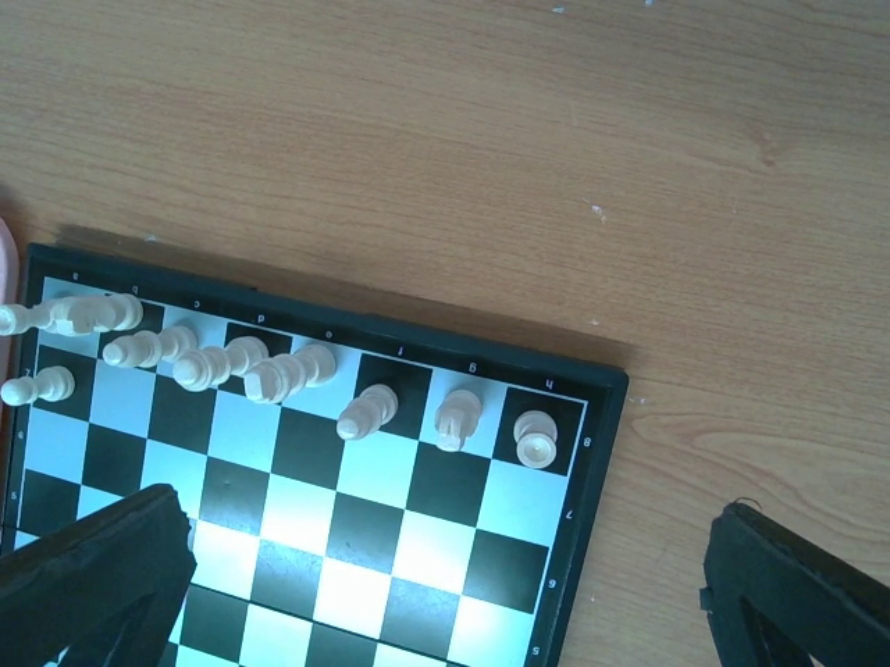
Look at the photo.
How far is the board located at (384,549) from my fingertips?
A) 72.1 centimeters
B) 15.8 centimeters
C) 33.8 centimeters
B
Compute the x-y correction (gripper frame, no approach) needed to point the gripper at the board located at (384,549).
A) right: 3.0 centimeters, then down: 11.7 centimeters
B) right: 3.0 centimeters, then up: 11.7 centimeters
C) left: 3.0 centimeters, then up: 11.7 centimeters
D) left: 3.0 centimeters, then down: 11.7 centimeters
D
